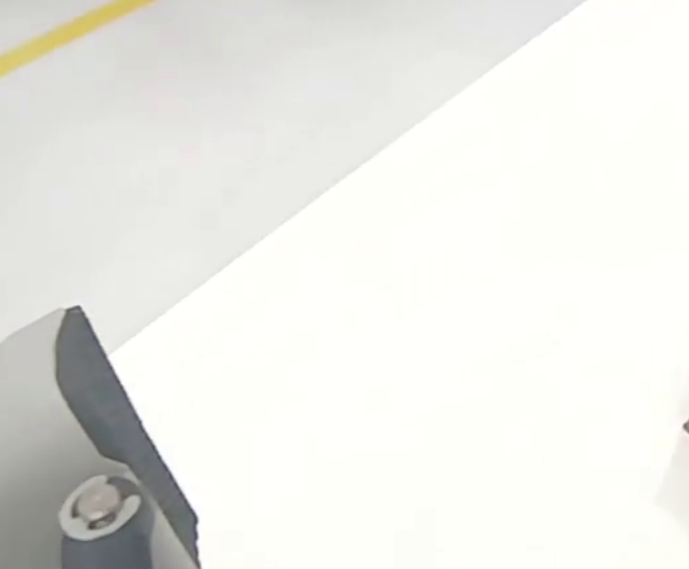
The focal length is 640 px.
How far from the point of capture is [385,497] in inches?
12.77

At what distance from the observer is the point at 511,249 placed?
431mm

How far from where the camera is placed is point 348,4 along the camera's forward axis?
1.84 meters

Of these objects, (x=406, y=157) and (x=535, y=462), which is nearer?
(x=535, y=462)

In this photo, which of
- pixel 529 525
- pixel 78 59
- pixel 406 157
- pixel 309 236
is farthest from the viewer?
pixel 78 59

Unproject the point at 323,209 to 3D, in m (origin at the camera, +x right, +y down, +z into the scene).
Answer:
(-0.014, -0.053, 0.468)

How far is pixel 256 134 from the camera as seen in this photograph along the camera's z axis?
1.51 metres

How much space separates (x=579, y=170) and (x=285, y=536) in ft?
1.11

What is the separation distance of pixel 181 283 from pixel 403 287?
904 mm

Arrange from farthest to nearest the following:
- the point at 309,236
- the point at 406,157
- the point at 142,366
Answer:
the point at 406,157 → the point at 309,236 → the point at 142,366

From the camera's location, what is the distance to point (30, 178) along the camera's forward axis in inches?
58.99

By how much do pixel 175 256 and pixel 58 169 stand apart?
410 mm

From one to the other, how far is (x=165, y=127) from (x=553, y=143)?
1231 mm

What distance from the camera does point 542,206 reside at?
1.497ft

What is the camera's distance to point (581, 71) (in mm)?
556

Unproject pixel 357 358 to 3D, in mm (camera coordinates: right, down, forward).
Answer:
(8, 44, 382)

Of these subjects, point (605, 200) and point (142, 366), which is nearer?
point (142, 366)

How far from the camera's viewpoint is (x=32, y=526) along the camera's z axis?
9.2 centimetres

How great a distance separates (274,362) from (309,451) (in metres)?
0.06

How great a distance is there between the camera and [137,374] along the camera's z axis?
0.38 metres

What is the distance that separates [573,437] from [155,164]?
1.31 m

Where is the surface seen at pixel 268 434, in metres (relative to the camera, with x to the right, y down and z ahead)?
(-0.041, 0.081, 0.353)

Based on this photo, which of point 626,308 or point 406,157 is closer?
point 626,308
